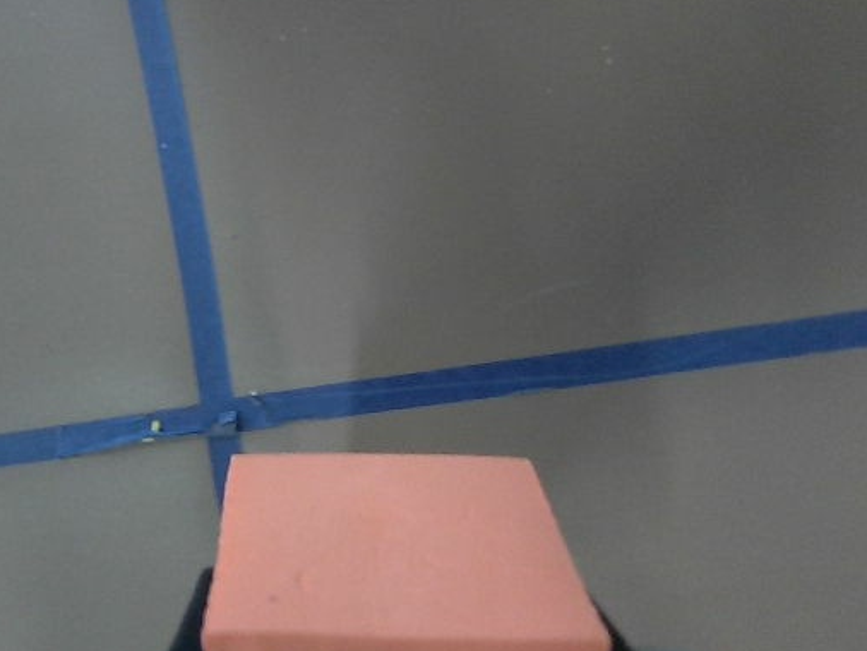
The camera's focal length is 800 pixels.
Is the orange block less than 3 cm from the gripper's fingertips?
no
